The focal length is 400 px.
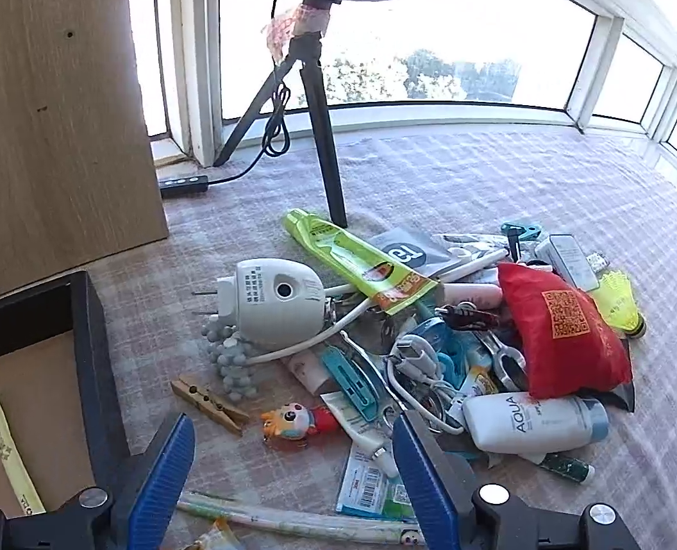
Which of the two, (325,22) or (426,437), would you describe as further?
(325,22)

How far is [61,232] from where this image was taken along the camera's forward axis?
0.926ft

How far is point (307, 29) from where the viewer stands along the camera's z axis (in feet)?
0.998

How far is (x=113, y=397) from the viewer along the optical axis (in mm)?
223

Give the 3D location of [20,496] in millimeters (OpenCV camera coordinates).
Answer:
(-195, 134, 154)

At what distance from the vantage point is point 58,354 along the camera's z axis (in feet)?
0.799

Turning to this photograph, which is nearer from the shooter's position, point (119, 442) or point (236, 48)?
point (119, 442)

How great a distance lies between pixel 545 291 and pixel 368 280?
0.132 meters

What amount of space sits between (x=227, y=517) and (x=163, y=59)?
438 mm

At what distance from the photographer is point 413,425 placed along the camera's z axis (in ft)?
0.339

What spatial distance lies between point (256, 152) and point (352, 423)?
359mm

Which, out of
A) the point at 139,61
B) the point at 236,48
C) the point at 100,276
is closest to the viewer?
the point at 100,276

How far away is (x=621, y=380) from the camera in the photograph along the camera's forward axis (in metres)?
0.241

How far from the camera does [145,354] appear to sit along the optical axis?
26.1 cm

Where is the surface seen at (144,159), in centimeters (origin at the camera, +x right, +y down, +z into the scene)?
(-16.1, -10.2, 29.6)

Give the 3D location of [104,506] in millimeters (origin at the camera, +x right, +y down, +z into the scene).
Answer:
(-47, 47, 60)

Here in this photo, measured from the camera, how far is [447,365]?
0.249 metres

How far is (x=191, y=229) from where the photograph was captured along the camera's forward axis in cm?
35.9

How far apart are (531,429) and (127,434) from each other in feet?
0.866

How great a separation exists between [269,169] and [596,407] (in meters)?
0.412

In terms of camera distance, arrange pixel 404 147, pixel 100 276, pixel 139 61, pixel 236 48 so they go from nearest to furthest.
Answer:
pixel 100 276 → pixel 139 61 → pixel 236 48 → pixel 404 147

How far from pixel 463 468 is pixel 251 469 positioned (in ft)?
0.573
